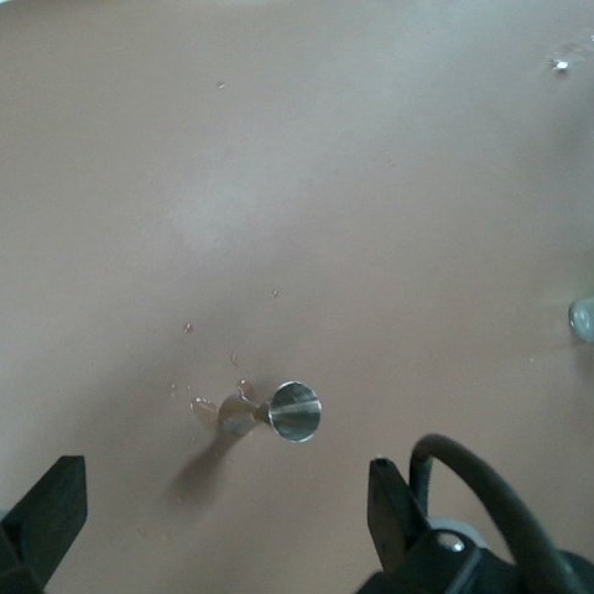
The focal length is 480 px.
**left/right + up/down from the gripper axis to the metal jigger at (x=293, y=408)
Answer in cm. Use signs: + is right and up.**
4, -5

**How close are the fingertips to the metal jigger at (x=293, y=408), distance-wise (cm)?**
24

